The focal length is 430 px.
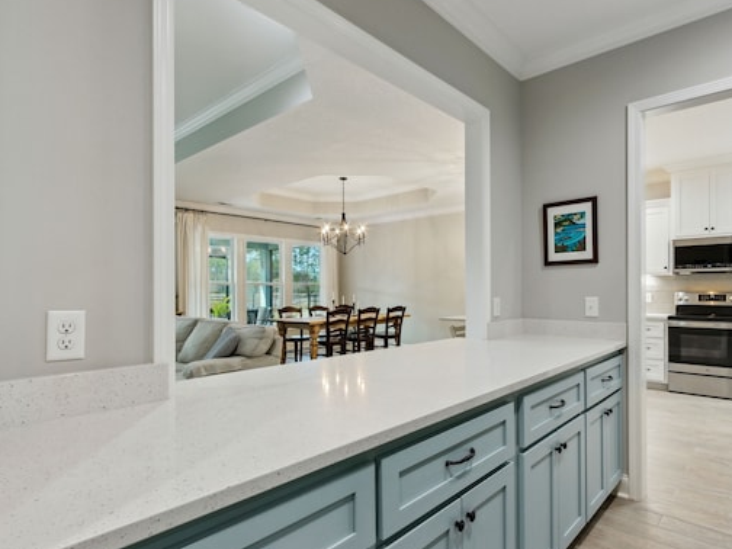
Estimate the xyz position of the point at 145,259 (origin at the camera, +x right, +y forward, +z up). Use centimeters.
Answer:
(-58, 117, 4)

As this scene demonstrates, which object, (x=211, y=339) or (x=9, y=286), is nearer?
(x=9, y=286)

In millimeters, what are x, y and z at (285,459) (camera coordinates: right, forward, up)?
(-138, 744, -322)

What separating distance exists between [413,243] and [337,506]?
686cm

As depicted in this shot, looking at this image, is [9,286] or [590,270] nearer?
[9,286]

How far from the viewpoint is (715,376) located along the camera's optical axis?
4.33m

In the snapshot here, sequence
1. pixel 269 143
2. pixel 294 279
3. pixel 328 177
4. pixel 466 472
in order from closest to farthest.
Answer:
pixel 466 472 < pixel 269 143 < pixel 328 177 < pixel 294 279

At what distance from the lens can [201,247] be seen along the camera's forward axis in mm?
6519

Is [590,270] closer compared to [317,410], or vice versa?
[317,410]

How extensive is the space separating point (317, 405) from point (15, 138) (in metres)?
0.90

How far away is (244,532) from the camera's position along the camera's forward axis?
69 centimetres

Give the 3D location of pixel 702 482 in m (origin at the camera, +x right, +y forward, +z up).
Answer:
(2.05, 2.45, -1.27)

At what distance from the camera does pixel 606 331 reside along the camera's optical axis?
93.4 inches

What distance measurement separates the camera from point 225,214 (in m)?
6.97

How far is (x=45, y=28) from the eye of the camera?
105cm

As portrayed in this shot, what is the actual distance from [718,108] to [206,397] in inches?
169

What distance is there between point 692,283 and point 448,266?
3.35m

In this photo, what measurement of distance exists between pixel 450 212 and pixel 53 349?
654 cm

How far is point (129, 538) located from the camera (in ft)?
1.84

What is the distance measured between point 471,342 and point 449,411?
4.51ft

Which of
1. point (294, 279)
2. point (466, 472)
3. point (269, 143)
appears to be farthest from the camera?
point (294, 279)

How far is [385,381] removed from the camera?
1.38 metres

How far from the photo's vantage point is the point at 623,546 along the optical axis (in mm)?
1863
